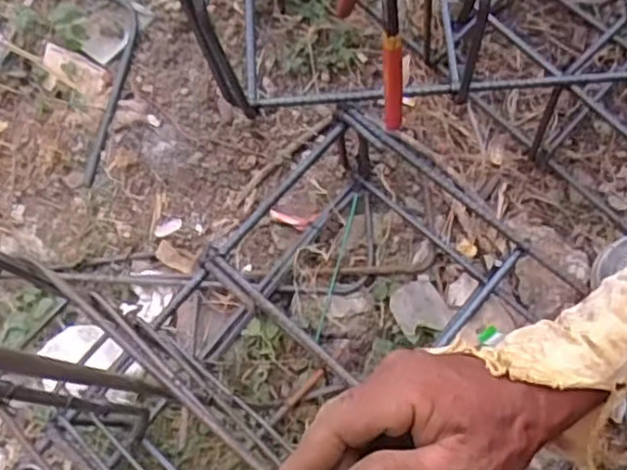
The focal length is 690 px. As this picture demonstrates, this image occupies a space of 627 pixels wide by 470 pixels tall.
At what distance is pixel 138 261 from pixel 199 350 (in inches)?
5.46

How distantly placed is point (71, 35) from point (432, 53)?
0.46 m

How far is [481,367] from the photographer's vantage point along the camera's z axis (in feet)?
1.16

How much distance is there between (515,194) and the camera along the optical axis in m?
0.83

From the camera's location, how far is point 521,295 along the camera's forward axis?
787 mm

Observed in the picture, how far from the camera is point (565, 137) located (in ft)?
2.75

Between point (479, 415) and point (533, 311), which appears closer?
point (479, 415)

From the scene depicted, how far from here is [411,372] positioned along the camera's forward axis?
1.094 ft

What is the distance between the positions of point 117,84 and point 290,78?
22.5cm

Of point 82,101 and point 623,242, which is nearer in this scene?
point 623,242

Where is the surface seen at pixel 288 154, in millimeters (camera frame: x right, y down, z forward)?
(-29, -99, 839)

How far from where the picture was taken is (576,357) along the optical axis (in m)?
0.35

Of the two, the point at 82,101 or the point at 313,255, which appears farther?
the point at 82,101

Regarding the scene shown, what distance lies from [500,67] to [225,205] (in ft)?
1.31

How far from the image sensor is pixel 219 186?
850mm

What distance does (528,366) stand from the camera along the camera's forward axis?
13.88 inches

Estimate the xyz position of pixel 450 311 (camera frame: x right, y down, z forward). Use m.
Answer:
(0.156, 0.087, 0.774)

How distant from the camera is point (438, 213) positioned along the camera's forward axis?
81.8 centimetres

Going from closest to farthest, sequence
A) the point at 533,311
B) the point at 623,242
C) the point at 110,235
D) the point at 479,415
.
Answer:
the point at 479,415
the point at 623,242
the point at 533,311
the point at 110,235

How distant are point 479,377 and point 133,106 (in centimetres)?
66.9

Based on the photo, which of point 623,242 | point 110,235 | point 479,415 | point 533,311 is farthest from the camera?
point 110,235

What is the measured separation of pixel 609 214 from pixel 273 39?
48.6 cm

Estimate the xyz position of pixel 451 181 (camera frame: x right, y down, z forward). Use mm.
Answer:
(170, -67, 831)
